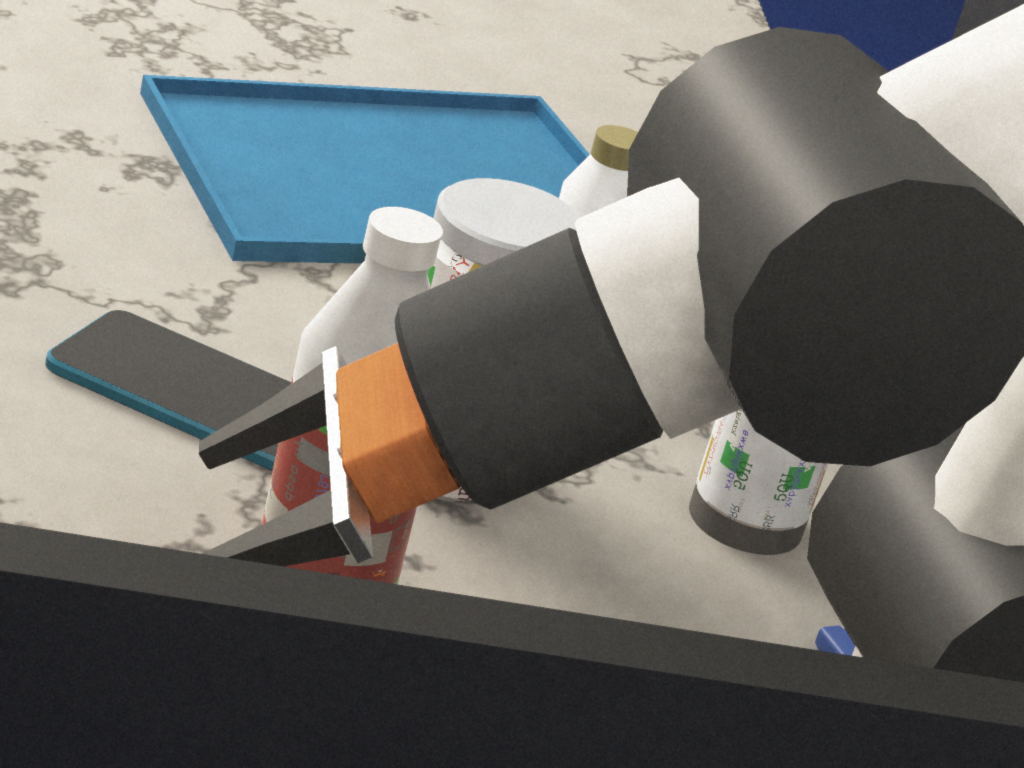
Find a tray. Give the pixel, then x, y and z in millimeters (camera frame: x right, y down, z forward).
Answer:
(343, 156), at (-104, -141, 1448)

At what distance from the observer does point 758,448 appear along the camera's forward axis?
1.14m

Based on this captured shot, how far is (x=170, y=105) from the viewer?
145.4cm

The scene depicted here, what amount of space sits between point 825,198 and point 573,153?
0.85 meters

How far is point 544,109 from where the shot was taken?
5.127 ft

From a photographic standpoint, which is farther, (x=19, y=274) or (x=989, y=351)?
(x=19, y=274)

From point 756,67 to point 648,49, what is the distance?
1.00 meters

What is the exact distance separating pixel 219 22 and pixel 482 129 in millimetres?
206

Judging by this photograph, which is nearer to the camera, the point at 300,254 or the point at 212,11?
the point at 300,254

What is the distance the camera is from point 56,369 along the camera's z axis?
115.6cm

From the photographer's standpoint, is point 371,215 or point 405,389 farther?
point 371,215

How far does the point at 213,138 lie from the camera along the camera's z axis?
142.7cm

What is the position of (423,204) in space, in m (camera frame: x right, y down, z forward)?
(-0.053, -0.108, 1.415)

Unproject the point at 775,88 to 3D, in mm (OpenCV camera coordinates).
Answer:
(83, -93, 735)

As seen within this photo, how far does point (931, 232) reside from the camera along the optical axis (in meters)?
0.69

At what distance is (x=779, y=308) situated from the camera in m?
0.69

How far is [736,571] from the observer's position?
1146 millimetres

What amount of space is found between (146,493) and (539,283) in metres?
0.41
